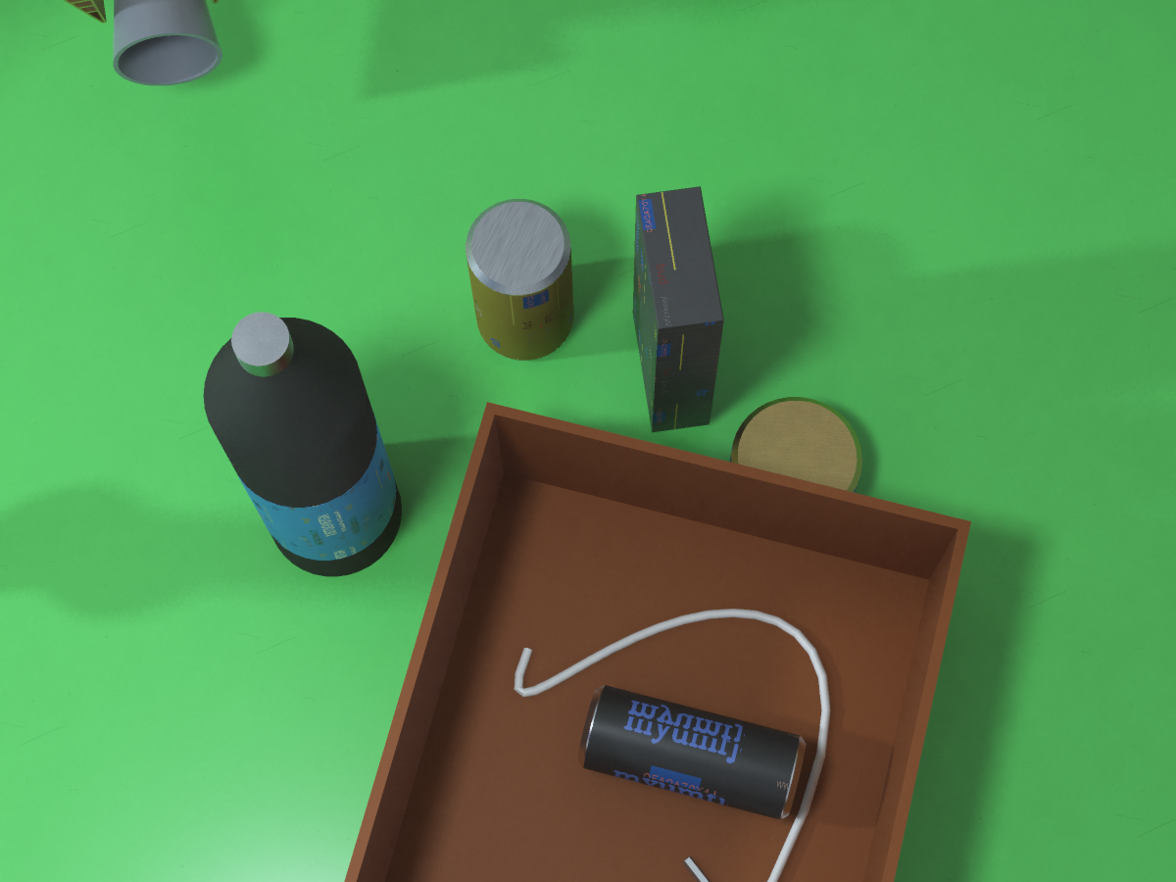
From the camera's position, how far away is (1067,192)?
1.439m

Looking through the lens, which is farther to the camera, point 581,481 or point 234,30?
point 234,30

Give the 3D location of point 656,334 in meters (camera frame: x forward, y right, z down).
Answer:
(1.230, 0.040, -0.063)

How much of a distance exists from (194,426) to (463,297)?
0.658ft

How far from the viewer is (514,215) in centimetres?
130.4

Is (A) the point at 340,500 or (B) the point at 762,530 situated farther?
(B) the point at 762,530

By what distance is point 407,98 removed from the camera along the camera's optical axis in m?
1.467

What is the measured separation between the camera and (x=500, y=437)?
1304 millimetres

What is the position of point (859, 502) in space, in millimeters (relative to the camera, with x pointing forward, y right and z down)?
(1243, 163, 37)

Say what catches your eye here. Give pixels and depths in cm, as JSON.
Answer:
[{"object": "can", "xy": [521, 278], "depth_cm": 129.0}]

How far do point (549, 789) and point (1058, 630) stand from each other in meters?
0.343

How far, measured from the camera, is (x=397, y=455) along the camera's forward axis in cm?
138.2

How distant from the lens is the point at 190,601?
4.434 feet

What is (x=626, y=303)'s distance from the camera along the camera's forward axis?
4.645 feet

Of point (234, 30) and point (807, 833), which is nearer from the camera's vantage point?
point (807, 833)

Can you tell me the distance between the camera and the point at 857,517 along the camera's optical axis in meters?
1.267

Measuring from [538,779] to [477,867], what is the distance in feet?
0.218

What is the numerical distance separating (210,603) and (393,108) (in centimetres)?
37.5
